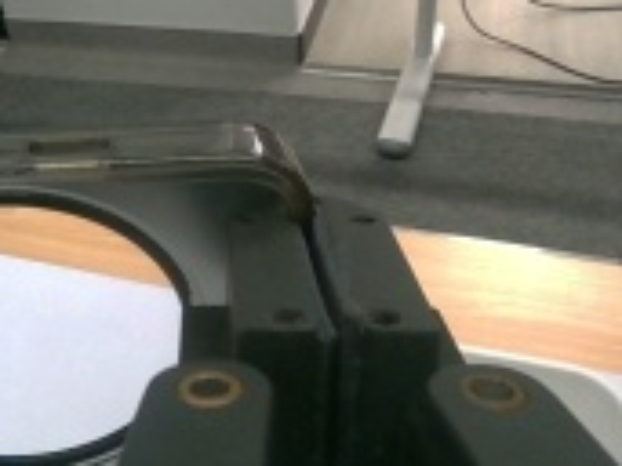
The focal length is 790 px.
The estimated depth of the spot at pixel x=205, y=263 from the camera is 12 centimetres.
The real-world distance between the spot at pixel x=420, y=354 and the spot at pixel x=205, y=263 is approximately 5 centimetres.
The range from the camera to the spot at pixel x=412, y=329 is 8 centimetres.
